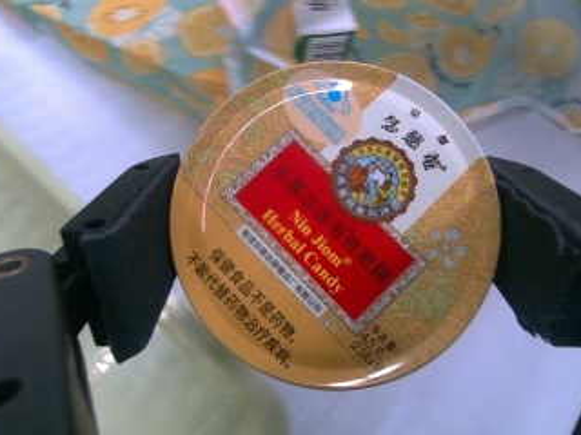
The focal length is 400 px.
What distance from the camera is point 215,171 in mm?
79

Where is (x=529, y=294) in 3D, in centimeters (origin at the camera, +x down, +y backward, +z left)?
(1.5, -7.6, -4.7)

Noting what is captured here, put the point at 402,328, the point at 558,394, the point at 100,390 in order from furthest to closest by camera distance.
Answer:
the point at 558,394
the point at 100,390
the point at 402,328

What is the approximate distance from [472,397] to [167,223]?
203mm

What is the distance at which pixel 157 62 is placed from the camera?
0.206 meters

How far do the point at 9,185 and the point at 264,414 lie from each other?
0.610 ft

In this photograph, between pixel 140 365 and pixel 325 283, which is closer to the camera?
pixel 325 283

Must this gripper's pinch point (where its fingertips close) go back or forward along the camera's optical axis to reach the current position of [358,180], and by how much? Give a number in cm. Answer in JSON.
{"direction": "back", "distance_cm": 2.9}

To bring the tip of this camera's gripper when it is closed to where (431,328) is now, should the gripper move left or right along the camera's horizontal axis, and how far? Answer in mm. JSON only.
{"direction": "right", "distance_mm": 19}

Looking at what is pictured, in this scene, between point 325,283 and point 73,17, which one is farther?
point 73,17

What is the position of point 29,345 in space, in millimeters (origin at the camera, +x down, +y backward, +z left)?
(16, -50, 33)

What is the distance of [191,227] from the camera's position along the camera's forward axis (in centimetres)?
7.9

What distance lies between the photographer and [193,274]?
7.8 cm

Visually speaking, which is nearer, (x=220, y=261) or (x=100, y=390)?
(x=220, y=261)

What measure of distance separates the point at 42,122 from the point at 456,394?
29.0 centimetres

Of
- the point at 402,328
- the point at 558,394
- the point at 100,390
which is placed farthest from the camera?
the point at 558,394

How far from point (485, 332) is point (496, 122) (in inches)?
6.14

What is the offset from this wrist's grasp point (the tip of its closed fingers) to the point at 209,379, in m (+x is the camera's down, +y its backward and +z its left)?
(0.085, -0.089, 0.048)

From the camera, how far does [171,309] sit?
0.675 feet

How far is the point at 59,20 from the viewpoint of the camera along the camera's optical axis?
0.239 meters

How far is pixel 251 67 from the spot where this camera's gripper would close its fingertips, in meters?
0.089

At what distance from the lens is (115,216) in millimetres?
70

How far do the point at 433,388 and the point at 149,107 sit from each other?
0.240 m

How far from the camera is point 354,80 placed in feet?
0.263

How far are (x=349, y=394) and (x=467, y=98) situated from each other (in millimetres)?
219

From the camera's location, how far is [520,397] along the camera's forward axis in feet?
0.705

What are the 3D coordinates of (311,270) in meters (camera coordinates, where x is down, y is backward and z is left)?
(0.010, -0.076, -0.004)
